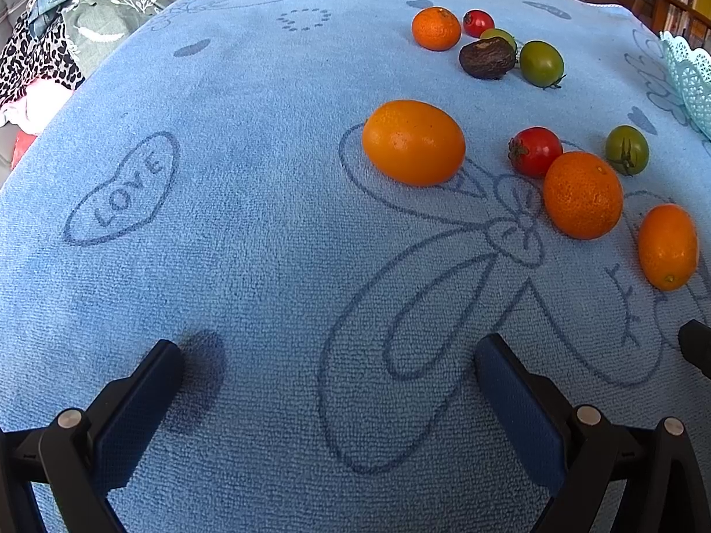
Which way, left or right, should you tell someone standing in front of the camera and facing it to turn so the green tomato at x=626, y=146 is straight ahead?
left
Should a gripper that must stay clear of the red tomato at x=536, y=149 avoid moving right from the smooth oval orange fruit at x=410, y=141, as seen by the camera?
yes
Where should a text box go to avoid covering the blue towel at x=204, y=201, left or right?
right
If I put my fingers on the right side of the dark brown fruit at x=484, y=59, from the camera's view, are they between the dark brown fruit at x=484, y=59 and the green tomato at x=626, y=146?
yes
In standard image coordinates, is the x value of the red tomato at x=536, y=149 greater than half the image width?
yes
Would the horizontal pixel coordinate of the centre be larger than that of the blue towel at x=204, y=201?
yes
